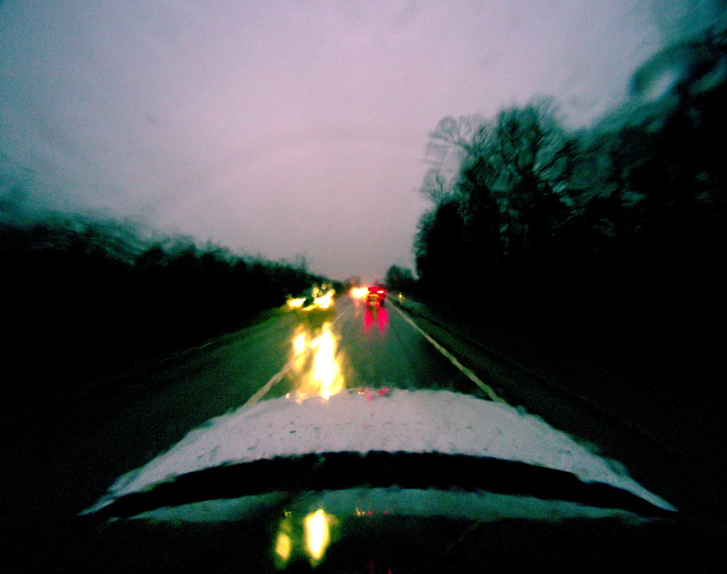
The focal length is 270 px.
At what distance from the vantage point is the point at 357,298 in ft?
71.7

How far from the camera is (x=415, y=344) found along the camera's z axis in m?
7.15

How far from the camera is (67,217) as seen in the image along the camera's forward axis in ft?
59.4

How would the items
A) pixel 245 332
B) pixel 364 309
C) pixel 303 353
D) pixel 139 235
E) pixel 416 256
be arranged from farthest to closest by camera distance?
pixel 416 256, pixel 139 235, pixel 364 309, pixel 245 332, pixel 303 353

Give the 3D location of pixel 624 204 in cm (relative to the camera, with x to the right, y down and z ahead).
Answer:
(1154, -359, 1226)

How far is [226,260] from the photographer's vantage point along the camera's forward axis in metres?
18.0

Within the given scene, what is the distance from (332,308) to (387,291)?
6968 millimetres

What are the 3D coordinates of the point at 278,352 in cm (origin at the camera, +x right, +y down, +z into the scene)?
(-222, 162, 669)

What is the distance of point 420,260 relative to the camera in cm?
3296

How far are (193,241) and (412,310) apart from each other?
2475 cm

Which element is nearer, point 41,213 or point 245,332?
point 245,332

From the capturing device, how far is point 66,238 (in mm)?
8657

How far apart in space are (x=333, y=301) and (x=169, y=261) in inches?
329

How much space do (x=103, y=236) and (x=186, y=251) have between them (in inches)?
318

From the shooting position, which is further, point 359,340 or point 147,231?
point 147,231

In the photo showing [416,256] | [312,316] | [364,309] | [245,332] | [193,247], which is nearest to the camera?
[245,332]

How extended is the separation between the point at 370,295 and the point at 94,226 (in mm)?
23008

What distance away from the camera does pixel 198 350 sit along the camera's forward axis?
7784 millimetres

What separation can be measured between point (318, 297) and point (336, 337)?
7.85 m

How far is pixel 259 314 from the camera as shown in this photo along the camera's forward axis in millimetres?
22068

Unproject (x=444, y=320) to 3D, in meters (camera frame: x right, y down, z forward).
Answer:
(3.66, 1.69, 13.16)

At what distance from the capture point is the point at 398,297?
897 inches

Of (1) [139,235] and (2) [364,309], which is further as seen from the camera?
(1) [139,235]
